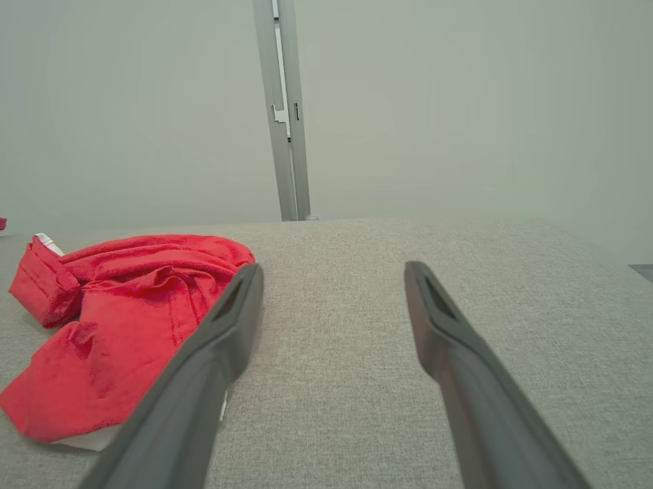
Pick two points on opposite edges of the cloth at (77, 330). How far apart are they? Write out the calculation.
Real size ~ 19.4 cm
Edge pixels: (8, 416), (155, 235)
Size in the image = sqrt((155 - 8)**2 + (416 - 235)**2) = 233 px
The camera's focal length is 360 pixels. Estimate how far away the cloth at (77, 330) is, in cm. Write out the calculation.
Distance from the camera = focal length * real size / size in the image = 360 * 19.4 / 233 = 30.0 cm
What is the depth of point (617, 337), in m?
0.28
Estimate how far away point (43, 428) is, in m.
0.22
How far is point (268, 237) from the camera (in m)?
0.48
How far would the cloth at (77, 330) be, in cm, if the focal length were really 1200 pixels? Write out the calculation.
Distance from the camera = focal length * real size / size in the image = 1200 * 19.4 / 233 = 99.9 cm
